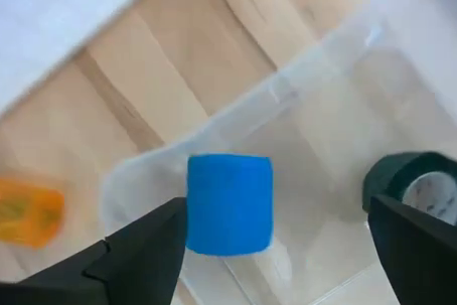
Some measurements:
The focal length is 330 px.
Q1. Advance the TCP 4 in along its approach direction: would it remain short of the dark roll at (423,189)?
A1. No

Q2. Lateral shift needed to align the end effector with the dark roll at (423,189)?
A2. Right 73 mm

